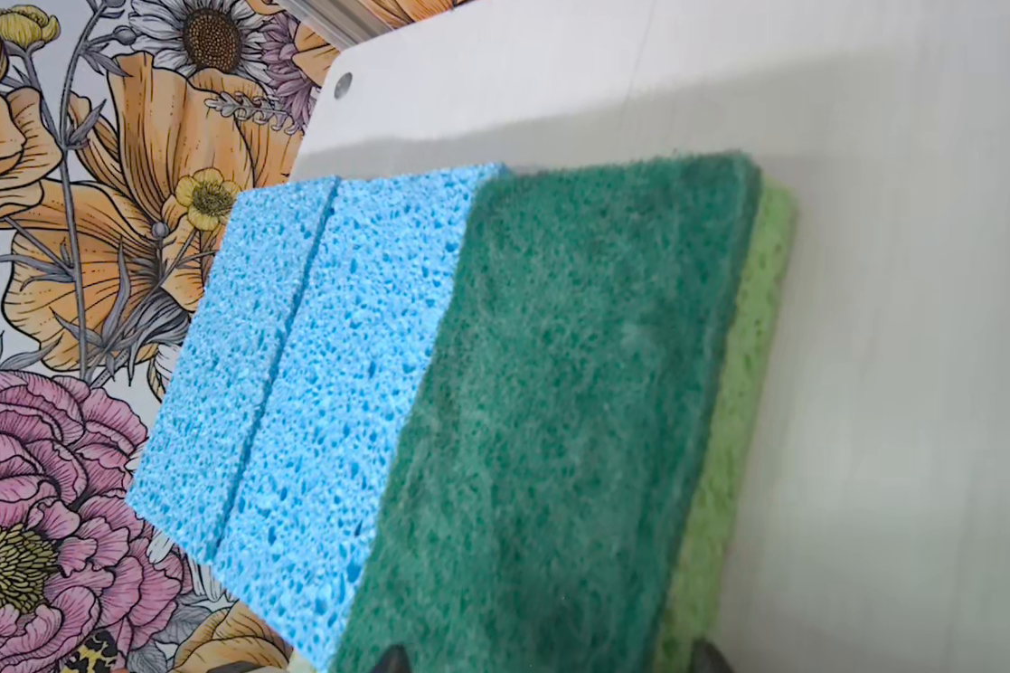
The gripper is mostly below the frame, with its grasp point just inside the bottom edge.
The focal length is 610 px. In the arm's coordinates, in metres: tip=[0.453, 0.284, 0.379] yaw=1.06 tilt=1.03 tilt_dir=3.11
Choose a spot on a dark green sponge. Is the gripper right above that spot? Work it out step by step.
Dark green sponge: at (554, 441)
Going straight down, the gripper lands at: (558, 667)
Gap right in the image ≈ -0.001 m
Gap up in the image ≈ 0.034 m
Image right, in the arm's axes = (cos(yaw), sin(yaw)) = (cos(1.06), sin(1.06)) = (0.489, 0.872)
Image up, in the arm's axes = (-sin(yaw), cos(yaw)) = (-0.872, 0.489)
Move = gap right · image right + gap up · image up = -0.001 · (0.489, 0.872) + 0.034 · (-0.872, 0.489) = (-0.030, 0.016) m
New position = tip + move = (0.453, 0.284) + (-0.030, 0.016) = (0.423, 0.300) m
Distance to move = √((-0.030)² + 0.016²) = 0.034 m
Lined up (within 0.02 m)? 0.034 ≥ 0.02, so no
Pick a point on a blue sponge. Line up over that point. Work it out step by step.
Blue sponge: at (193, 460)
Going straight down, the gripper lands at: (558, 667)
Gap right in the image ≈ -0.153 m
Gap up in the image ≈ 0.048 m
Image right, in the arm's axes = (cos(yaw), sin(yaw)) = (cos(1.06), sin(1.06)) = (0.489, 0.872)
Image up, in the arm's axes = (-sin(yaw), cos(yaw)) = (-0.872, 0.489)
Move = gap right · image right + gap up · image up = -0.153 · (0.489, 0.872) + 0.048 · (-0.872, 0.489) = (-0.117, -0.110) m
New position = tip + move = (0.453, 0.284) + (-0.117, -0.110) = (0.336, 0.174) m
Distance to move = √((-0.117)² + (-0.110)²) = 0.161 m
Lined up already (within 0.02 m)? 0.161 ≥ 0.02, so no
